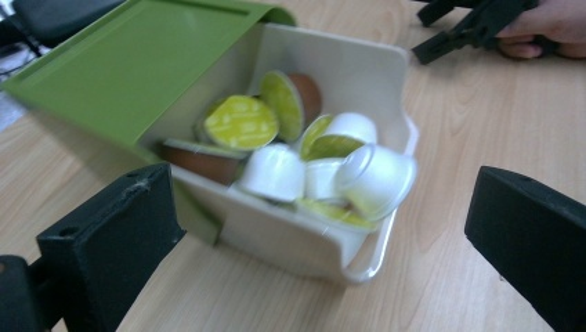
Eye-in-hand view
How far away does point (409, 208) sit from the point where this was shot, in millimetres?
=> 250 millimeters
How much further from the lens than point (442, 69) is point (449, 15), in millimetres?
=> 56 millimeters
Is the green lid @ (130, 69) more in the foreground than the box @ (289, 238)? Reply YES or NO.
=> NO
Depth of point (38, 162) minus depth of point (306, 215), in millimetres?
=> 133 millimeters
